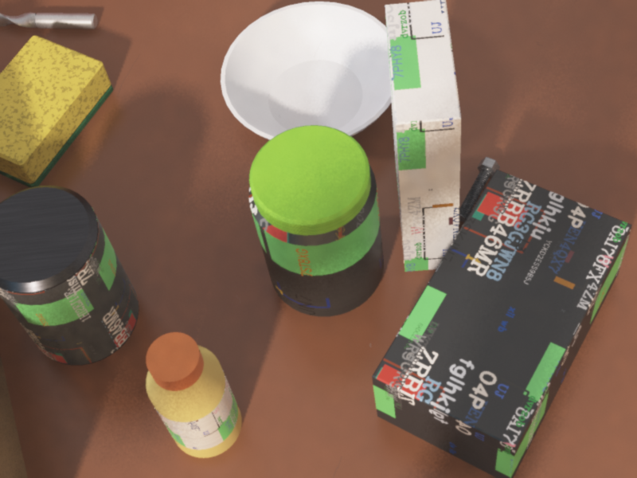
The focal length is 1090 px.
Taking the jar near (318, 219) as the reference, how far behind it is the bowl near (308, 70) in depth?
Approximately 20.3 cm.
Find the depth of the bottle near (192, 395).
Approximately 60.9 cm.
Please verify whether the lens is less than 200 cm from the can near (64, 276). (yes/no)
Yes.
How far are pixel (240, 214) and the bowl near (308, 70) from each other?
Approximately 13.2 cm.
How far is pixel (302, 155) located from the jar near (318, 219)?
Approximately 4.6 cm.
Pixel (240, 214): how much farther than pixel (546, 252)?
Approximately 11.2 cm.
